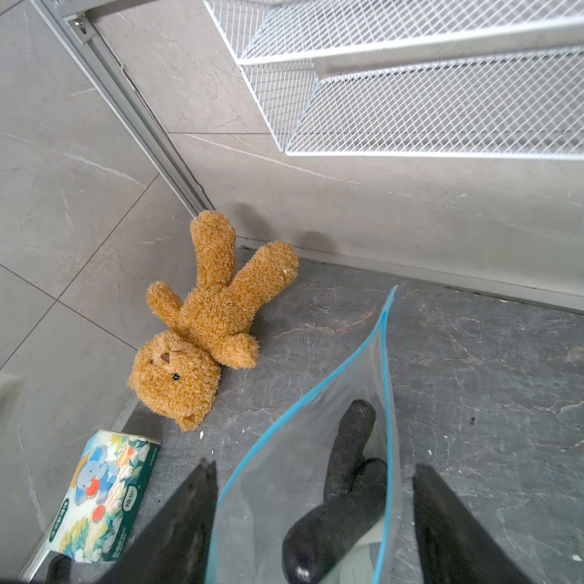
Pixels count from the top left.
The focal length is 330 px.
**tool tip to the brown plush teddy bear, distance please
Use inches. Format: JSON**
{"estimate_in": 17.3}

